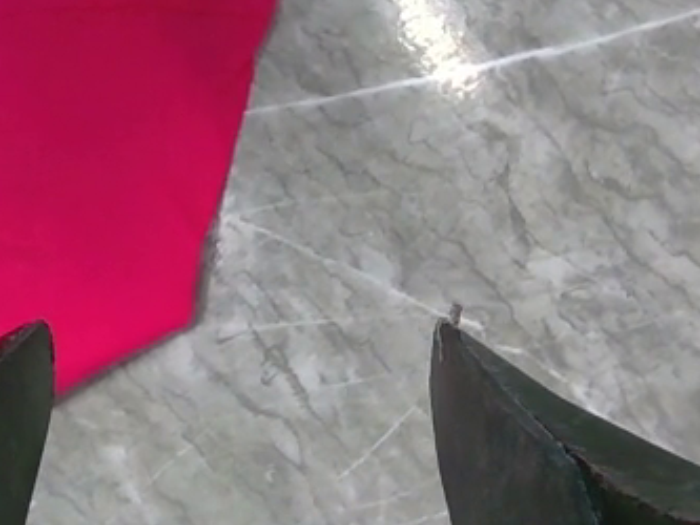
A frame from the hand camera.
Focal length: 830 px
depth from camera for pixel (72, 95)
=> 11.3 inches
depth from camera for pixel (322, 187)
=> 11.2 inches
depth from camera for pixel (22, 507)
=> 5.0 inches
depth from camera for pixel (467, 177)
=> 10.9 inches
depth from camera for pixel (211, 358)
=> 11.4 inches
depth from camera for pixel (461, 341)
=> 5.4 inches
